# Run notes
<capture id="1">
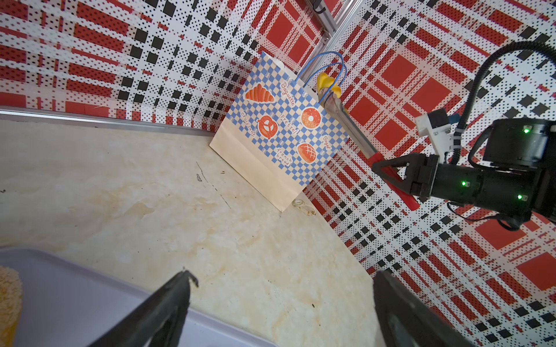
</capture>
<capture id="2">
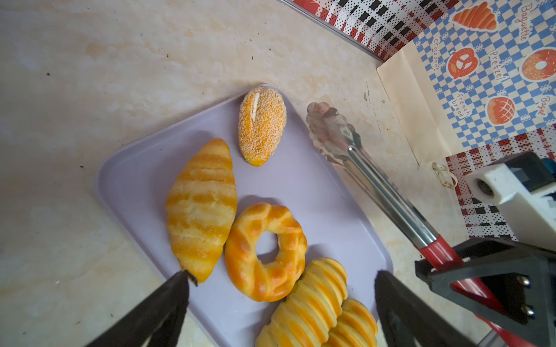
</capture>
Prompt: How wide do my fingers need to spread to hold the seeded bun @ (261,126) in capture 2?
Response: 57 mm

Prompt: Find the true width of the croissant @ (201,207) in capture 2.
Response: 68 mm

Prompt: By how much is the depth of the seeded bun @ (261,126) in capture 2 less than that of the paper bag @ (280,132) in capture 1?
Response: 230 mm

